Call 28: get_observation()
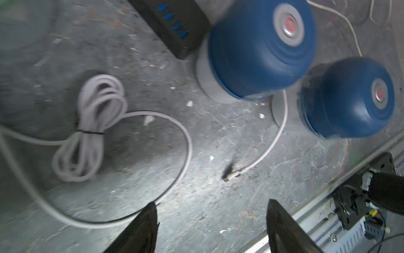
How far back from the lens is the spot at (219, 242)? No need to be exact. 22cm
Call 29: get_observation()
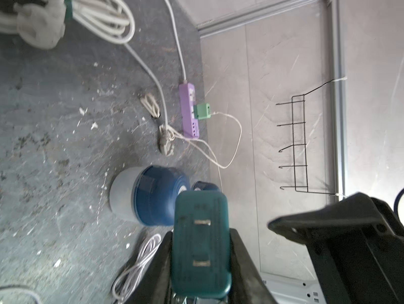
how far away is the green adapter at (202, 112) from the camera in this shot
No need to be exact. 51cm
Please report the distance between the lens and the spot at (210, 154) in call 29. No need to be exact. 75cm
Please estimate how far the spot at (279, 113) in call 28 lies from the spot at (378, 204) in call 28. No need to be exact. 26cm
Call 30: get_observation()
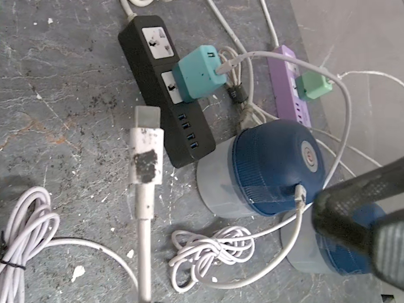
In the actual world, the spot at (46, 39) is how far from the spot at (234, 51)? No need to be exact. 31cm
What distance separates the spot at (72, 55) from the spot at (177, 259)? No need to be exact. 21cm
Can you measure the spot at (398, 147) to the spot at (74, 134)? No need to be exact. 69cm
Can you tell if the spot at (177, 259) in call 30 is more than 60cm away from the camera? no
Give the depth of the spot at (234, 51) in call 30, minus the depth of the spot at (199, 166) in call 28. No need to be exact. 29cm
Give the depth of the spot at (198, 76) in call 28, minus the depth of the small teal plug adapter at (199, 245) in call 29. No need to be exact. 13cm
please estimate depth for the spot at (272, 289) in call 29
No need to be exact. 66cm
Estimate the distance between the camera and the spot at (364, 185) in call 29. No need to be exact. 60cm
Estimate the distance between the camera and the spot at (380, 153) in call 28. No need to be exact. 33cm
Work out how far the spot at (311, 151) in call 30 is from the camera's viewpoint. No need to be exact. 31cm
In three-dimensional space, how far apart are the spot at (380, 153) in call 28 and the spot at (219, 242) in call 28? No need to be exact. 39cm
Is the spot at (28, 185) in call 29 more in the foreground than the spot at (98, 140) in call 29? yes
